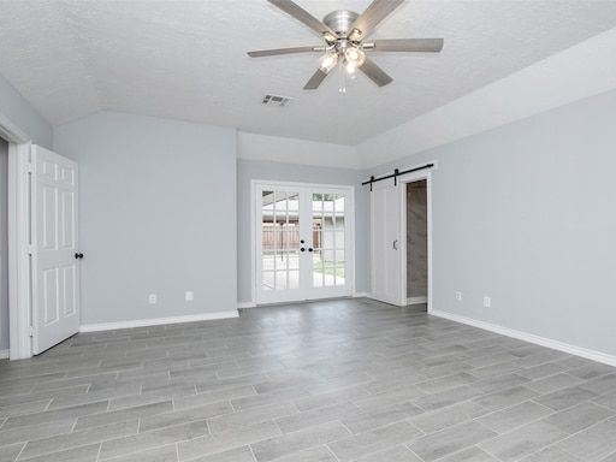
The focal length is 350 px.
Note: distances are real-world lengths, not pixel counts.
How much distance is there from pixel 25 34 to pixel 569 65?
442 centimetres

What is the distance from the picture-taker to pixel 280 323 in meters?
4.80

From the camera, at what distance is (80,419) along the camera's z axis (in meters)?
2.42

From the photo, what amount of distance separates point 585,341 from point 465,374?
1361 millimetres

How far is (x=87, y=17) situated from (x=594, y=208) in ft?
14.8

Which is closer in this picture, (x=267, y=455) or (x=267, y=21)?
(x=267, y=455)

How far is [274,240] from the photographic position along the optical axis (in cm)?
617

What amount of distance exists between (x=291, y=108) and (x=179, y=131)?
5.39 ft

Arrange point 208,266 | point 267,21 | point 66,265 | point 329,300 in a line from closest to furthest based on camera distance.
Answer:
point 267,21, point 66,265, point 208,266, point 329,300

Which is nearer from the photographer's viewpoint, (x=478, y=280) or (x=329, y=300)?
(x=478, y=280)

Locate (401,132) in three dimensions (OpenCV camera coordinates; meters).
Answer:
(1.41, -1.47, 5.19)

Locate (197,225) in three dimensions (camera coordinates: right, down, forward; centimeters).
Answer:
(-152, -8, 511)

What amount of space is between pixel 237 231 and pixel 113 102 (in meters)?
2.42

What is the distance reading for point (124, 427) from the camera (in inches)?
89.6

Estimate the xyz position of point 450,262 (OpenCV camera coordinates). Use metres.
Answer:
(1.99, 0.44, 4.75)

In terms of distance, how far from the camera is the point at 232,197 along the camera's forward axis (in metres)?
5.26

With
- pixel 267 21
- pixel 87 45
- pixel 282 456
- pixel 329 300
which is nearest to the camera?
pixel 282 456

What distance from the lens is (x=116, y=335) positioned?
443cm

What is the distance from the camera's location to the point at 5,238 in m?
3.77

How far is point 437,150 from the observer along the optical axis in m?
4.96

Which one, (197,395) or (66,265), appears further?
(66,265)

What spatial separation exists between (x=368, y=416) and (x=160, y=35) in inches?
128

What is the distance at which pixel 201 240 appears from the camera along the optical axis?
5.12 meters
